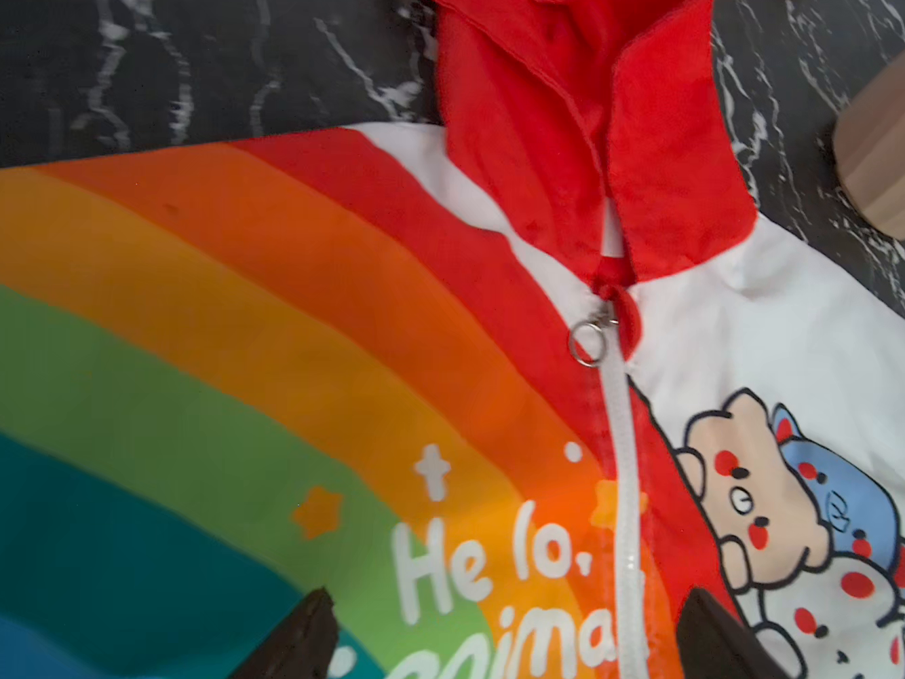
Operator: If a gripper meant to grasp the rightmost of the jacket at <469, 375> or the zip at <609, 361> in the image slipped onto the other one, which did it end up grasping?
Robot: the jacket
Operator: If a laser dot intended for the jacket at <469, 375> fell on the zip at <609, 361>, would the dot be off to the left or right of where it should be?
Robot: right
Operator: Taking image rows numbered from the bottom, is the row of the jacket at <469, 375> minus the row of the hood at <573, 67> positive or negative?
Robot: negative
